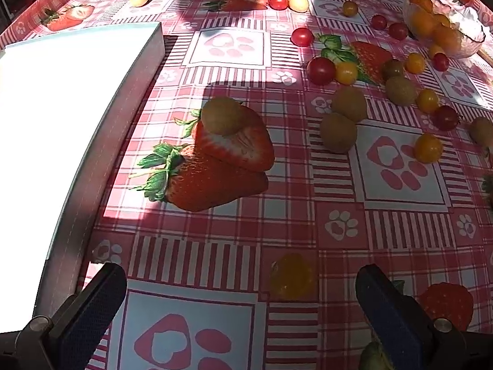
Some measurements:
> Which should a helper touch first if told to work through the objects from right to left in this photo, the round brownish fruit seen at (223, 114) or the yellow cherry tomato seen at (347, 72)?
The yellow cherry tomato
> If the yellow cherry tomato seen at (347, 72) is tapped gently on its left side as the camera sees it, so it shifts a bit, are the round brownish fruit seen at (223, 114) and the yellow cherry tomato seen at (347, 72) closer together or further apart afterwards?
Further apart
